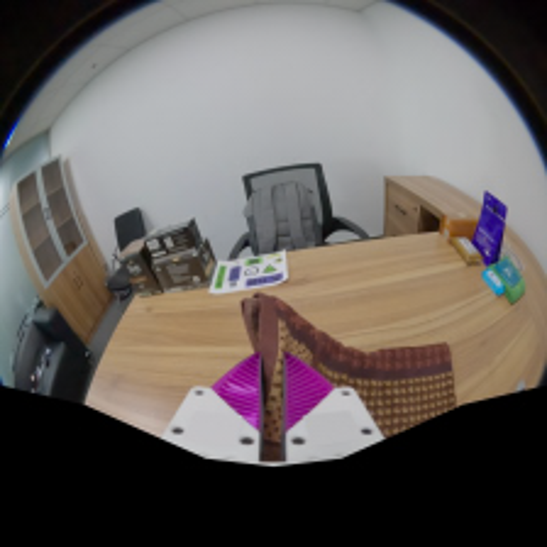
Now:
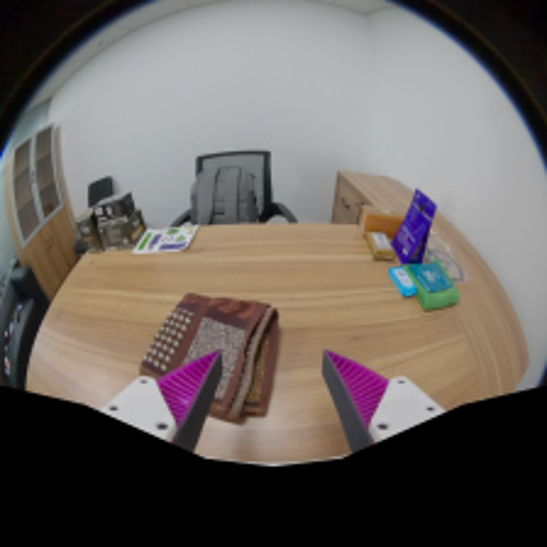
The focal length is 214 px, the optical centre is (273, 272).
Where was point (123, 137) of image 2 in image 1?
[146, 165]
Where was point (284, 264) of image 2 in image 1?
[404, 285]
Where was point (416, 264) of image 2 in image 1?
[496, 263]
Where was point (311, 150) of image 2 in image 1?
[349, 158]
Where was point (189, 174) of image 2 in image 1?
[228, 197]
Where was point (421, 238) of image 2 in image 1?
[498, 238]
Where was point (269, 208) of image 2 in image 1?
[330, 223]
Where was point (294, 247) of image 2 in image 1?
[402, 264]
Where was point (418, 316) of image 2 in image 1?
[509, 310]
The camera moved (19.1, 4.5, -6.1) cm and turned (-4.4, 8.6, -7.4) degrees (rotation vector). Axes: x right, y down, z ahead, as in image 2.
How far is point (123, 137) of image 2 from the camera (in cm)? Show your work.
Same point in image 1: (146, 165)
Lens distortion: too large to triangulate
Depth ≈ 115.1 cm
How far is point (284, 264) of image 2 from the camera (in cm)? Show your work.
Same point in image 1: (404, 285)
Lens distortion: too large to triangulate
Depth ≈ 50.0 cm
